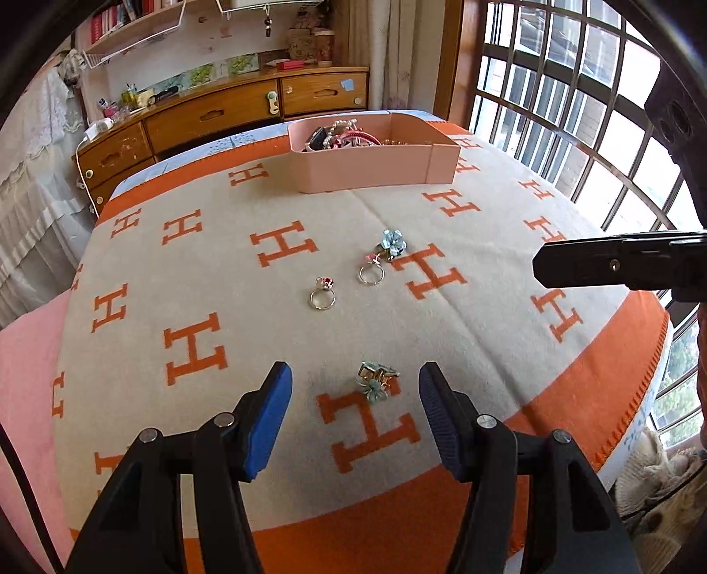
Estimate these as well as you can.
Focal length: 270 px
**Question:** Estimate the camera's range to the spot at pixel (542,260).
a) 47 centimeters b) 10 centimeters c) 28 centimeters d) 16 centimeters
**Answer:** b

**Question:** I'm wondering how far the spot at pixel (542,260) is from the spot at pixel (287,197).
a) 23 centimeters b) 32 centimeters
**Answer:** a

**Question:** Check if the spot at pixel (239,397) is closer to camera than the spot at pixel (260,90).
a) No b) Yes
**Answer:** b

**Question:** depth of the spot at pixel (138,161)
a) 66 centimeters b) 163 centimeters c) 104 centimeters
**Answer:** a

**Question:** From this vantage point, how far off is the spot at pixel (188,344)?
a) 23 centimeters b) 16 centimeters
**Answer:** b

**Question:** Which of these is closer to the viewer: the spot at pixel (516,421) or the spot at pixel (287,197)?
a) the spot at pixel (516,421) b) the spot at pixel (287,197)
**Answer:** a

